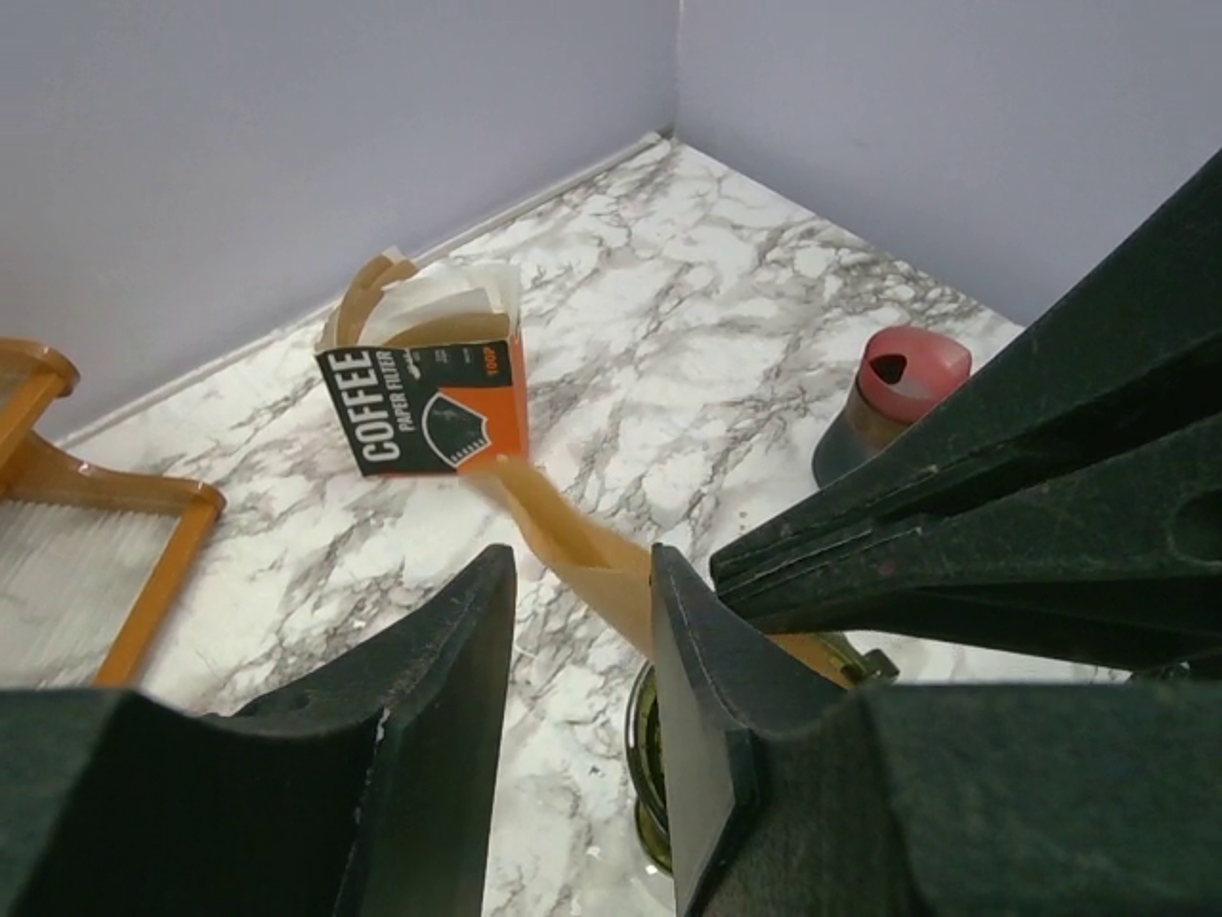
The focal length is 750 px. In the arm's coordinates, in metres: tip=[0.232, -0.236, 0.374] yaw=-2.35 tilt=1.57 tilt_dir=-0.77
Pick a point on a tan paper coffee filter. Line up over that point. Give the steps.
Tan paper coffee filter: pixel (600, 564)
Going straight down, the gripper lands at: (592, 902)
Error right in the picture ≈ 0.002 m
Error up in the picture ≈ 0.011 m
Picture right, in the arm's axes = (cos(yaw), sin(yaw)) = (cos(-2.35), sin(-2.35)) = (-0.703, -0.711)
Picture up, in the arm's axes = (-sin(yaw), cos(yaw)) = (0.711, -0.703)
Move = error right · picture right + error up · picture up = 0.002 · (-0.703, -0.711) + 0.011 · (0.711, -0.703) = (0.006, -0.009) m
New position = tip + move = (0.232, -0.236) + (0.006, -0.009) = (0.238, -0.245) m
Length of the move = √(0.006² + (-0.009)²) = 0.011 m
Lined up before the move (within 0.02 m)? 0.011 < 0.02, so yes
